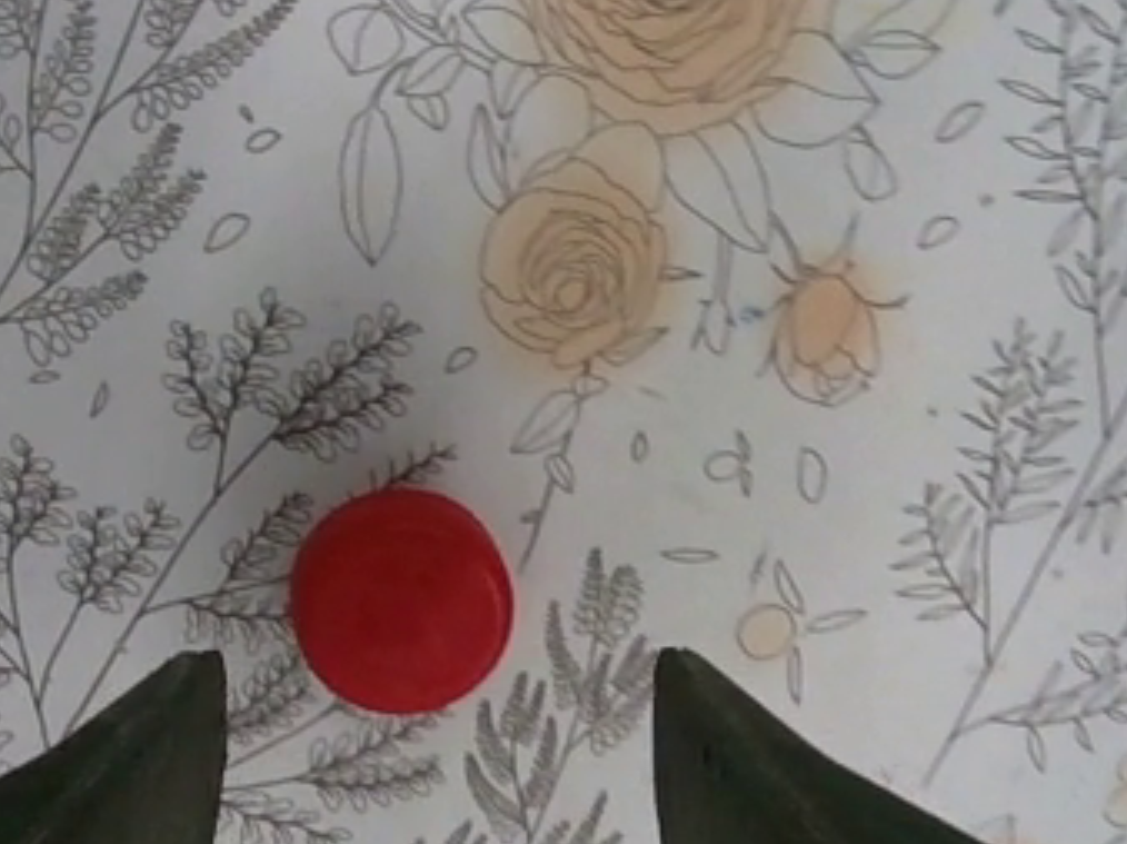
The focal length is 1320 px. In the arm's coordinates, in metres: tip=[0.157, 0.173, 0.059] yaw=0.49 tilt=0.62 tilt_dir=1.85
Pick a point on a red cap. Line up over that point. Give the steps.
Red cap: at (398, 578)
Spot straight below the gripper: (402, 580)
Gap right in the image ≈ 0.000 m
Gap up in the image ≈ 0.000 m
Image right, in the arm's axes = (cos(yaw), sin(yaw)) = (cos(0.49), sin(0.49)) = (0.882, 0.471)
Image up, in the arm's axes = (-sin(yaw), cos(yaw)) = (-0.471, 0.882)
Move = gap right × image right + gap up × image up = 0.000 × (0.882, 0.471) + 0.000 × (-0.471, 0.882) = (0.000, 0.000) m
Target = tip + move = (0.157, 0.173) + (0.000, 0.000) = (0.157, 0.173) m
Length of the move = √(0.000² + 0.000²) = 0.000 m
Lined up before moving (within 0.02 m)? 0.000 < 0.02, so yes
